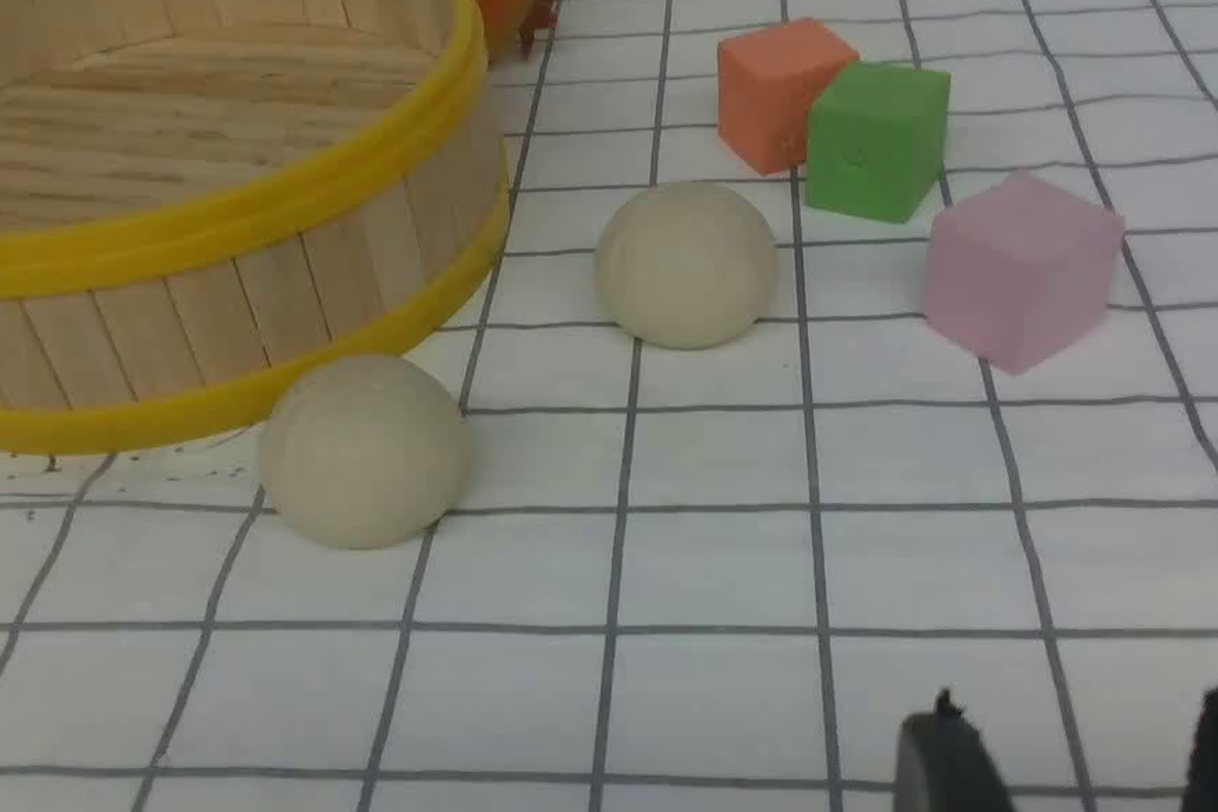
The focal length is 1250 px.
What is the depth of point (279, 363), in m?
0.350
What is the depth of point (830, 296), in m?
0.363
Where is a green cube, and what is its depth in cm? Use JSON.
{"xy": [874, 138], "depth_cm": 38.0}
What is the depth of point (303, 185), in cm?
32.4
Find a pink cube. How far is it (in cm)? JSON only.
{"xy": [1022, 272], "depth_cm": 31.8}
